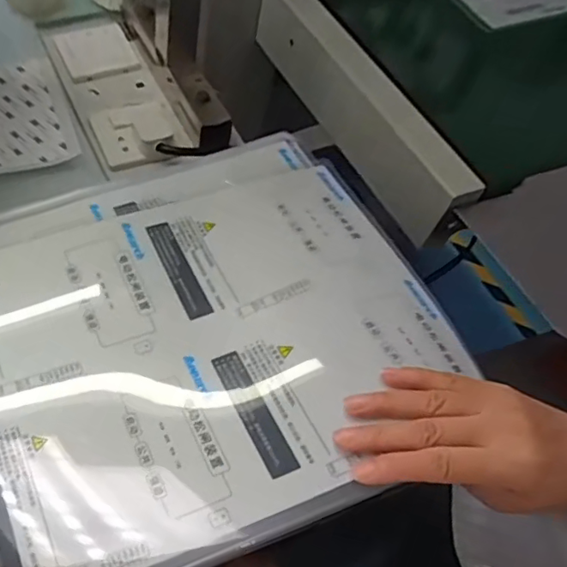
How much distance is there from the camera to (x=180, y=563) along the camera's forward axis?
0.281 metres

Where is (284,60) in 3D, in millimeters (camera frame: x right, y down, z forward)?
(-12, -285, 809)

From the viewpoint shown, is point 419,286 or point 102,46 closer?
point 419,286

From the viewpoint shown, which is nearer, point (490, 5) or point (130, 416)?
point (130, 416)

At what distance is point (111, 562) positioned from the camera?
0.271m

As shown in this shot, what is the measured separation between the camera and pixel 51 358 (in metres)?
0.343

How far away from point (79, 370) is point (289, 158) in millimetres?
283

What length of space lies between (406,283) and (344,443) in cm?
15.6

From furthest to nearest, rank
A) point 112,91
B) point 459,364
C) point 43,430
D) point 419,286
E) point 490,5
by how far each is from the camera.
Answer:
point 490,5, point 112,91, point 419,286, point 459,364, point 43,430

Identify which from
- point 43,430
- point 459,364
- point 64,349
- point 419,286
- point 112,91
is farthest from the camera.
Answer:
point 112,91

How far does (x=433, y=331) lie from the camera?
412 mm

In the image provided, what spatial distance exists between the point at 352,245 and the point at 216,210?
11.4 centimetres

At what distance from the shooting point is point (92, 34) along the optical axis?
70.2cm

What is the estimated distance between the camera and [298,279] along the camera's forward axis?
0.417 meters

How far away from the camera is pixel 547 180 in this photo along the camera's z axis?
0.666 metres

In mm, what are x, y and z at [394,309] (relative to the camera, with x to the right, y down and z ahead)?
(75, 24, 412)

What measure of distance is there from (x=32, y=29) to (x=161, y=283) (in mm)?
480

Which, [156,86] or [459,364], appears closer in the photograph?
[459,364]

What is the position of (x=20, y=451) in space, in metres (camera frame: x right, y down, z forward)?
(-0.168, 0.107, 0.300)

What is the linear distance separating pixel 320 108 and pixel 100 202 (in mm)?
399

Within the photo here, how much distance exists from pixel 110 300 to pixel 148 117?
31.0 centimetres

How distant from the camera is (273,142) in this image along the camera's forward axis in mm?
533

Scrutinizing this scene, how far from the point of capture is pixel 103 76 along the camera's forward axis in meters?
0.673
